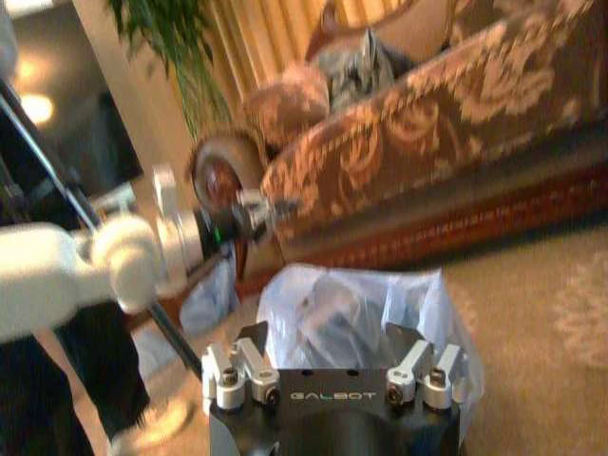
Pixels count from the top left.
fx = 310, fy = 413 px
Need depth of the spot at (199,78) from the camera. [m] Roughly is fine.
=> 2.1
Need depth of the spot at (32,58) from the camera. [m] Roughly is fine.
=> 2.0
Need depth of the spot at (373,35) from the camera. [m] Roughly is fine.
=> 1.3
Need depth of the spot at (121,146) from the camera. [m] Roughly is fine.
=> 2.2
